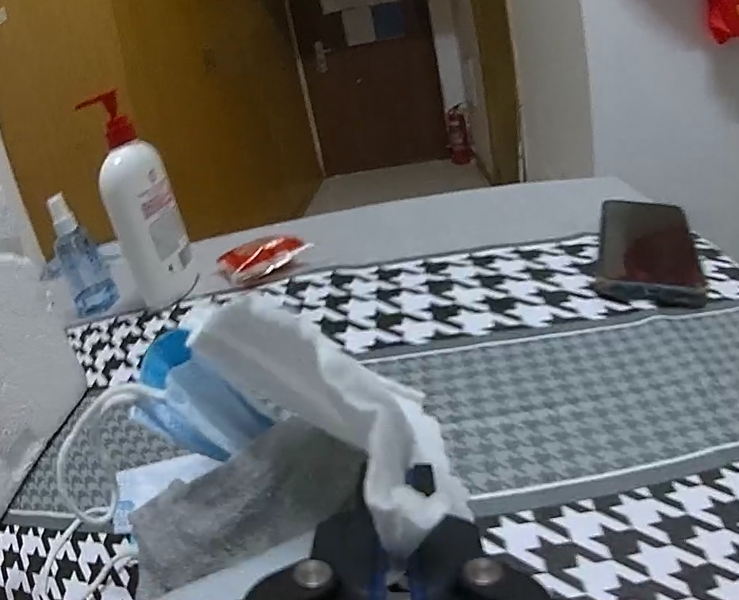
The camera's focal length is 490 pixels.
### Given pixel x=312, y=41 and the white mask @ x=337, y=384, return the one farther from the camera.
Pixel x=312, y=41.

### Depth reading at pixel x=641, y=430?
0.186 m.

### What distance separates pixel x=394, y=105 from the camera?
3.623 m.

### How far back from the lens is pixel x=67, y=512?
0.208 m.

### How far is pixel x=21, y=254 from where the picture was taken?
0.264 m.

### please estimate depth for pixel x=419, y=511
0.087 m.

### Estimate depth: pixel x=426, y=10.
3.235 m.

### What is the true 3D distance from the white mask @ x=337, y=384 to pixel x=419, y=511?
0.038 m.

